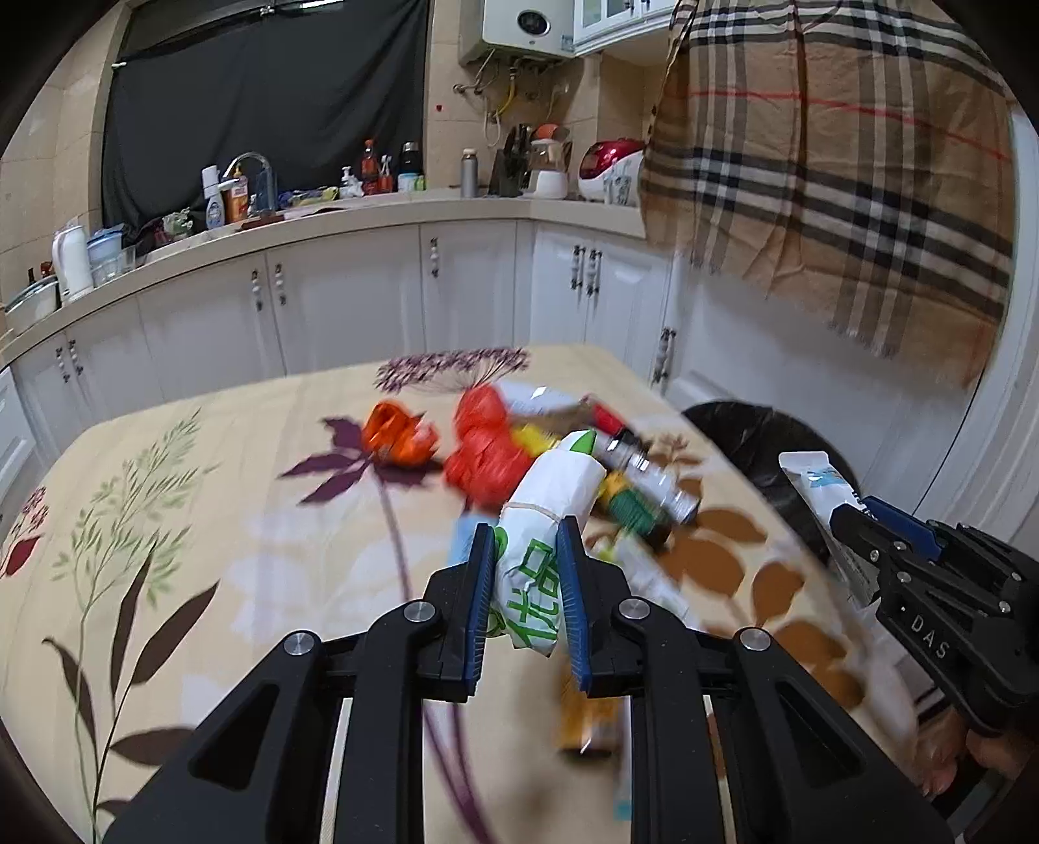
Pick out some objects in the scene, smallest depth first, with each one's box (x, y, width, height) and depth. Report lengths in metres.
1. orange plastic bag: [362, 401, 76, 66]; 0.267 m
2. black trash bin: [683, 401, 176, 163]; 0.539 m

